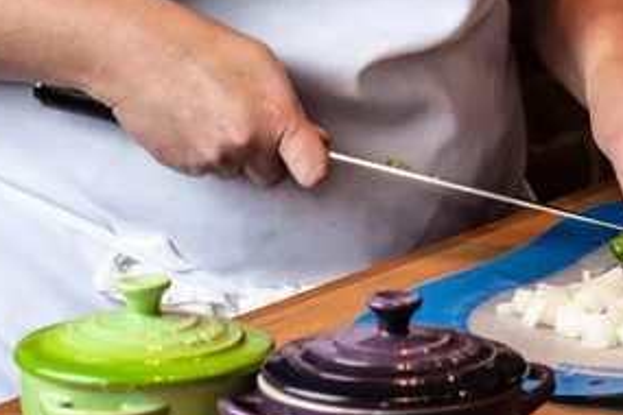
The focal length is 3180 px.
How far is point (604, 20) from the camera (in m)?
1.678
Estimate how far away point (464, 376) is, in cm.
120.6
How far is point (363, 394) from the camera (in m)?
1.195
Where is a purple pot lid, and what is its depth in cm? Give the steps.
Pixel: (394, 363)
Edge pixels: (263, 365), (523, 361)
Size in the image = √((523 − 263)² + (365 − 361)²) = 260 px
Actual size ≈ 9.9 cm
Depth = focal length × actual size / size in the image = 3180 × 9.9 / 260 = 121.1 cm
